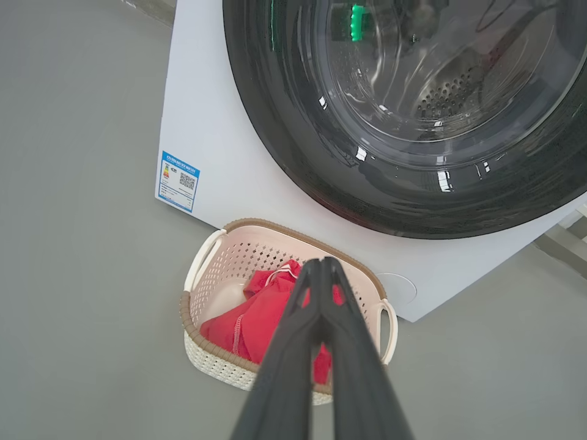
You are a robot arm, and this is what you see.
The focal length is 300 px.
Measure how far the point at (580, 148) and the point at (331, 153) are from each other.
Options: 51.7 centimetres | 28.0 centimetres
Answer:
28.0 centimetres
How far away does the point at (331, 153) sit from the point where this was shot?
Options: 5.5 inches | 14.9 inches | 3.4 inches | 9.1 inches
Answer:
14.9 inches
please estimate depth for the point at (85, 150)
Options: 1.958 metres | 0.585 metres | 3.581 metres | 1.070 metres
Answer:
0.585 metres
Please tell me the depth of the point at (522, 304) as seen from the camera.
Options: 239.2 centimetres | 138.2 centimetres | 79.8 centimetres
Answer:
79.8 centimetres
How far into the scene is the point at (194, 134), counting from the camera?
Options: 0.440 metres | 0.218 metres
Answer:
0.440 metres
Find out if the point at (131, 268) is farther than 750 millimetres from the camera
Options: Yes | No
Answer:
No
